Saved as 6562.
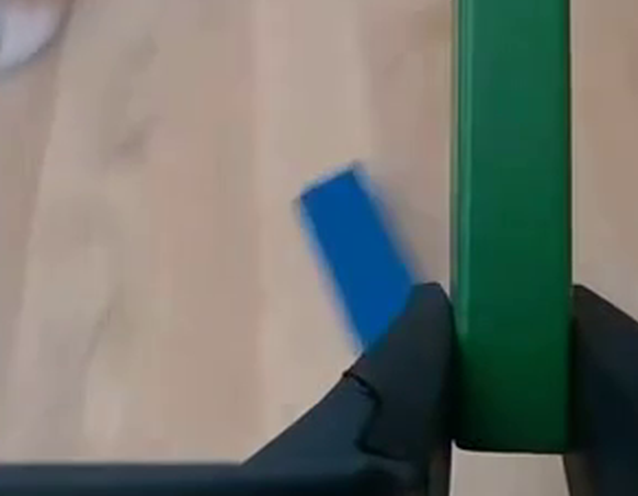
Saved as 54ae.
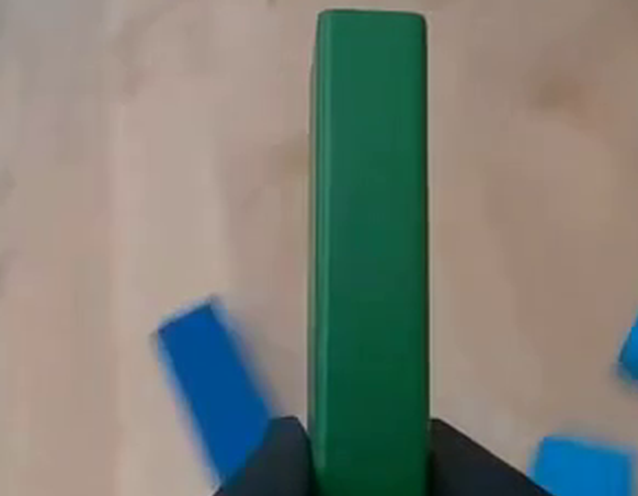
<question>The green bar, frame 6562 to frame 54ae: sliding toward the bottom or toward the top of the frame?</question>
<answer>toward the bottom</answer>
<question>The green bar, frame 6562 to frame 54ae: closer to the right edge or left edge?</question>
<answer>left edge</answer>
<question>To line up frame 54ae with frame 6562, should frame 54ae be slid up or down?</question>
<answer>up</answer>
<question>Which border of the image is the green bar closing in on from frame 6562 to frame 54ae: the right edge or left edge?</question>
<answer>left edge</answer>
